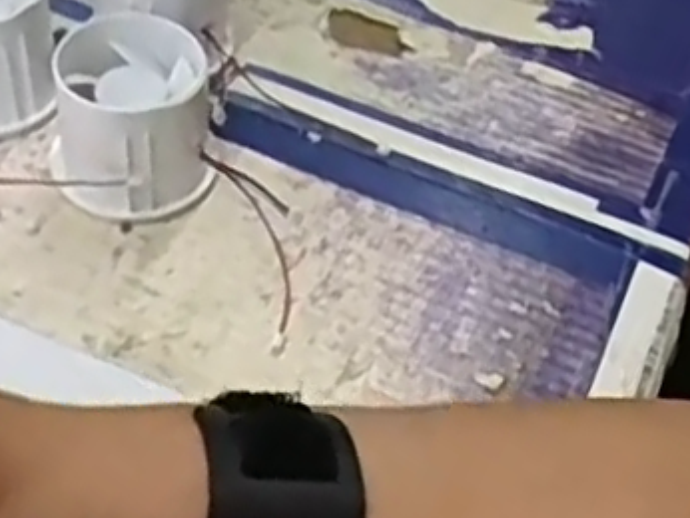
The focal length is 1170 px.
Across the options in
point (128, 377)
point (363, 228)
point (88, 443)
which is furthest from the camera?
point (363, 228)

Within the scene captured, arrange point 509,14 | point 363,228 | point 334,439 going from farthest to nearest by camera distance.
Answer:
1. point 509,14
2. point 363,228
3. point 334,439

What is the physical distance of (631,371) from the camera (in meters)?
0.390

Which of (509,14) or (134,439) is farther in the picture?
(509,14)

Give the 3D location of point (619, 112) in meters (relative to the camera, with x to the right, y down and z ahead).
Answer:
(0.111, -0.059, 0.471)

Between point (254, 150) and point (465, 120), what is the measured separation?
0.087 meters

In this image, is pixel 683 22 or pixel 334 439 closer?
pixel 334 439

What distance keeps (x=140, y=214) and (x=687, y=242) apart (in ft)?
0.650

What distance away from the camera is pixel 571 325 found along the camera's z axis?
0.398 metres

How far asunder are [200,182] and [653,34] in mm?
220

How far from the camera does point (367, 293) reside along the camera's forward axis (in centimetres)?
40.0

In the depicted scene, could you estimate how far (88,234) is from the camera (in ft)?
1.336

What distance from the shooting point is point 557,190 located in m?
0.441

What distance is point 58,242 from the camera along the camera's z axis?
1.323 ft

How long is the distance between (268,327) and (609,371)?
11.3cm

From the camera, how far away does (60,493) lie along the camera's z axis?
0.786ft

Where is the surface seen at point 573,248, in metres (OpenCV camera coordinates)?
(0.082, -0.004, 0.422)

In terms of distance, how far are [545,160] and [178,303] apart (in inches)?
6.11

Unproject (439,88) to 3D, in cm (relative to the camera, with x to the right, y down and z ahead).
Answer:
(3.8, -6.9, 47.2)

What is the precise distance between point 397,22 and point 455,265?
137 mm

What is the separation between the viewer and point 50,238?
1.325 ft

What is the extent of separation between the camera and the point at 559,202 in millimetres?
438

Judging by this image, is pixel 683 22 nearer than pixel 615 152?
No
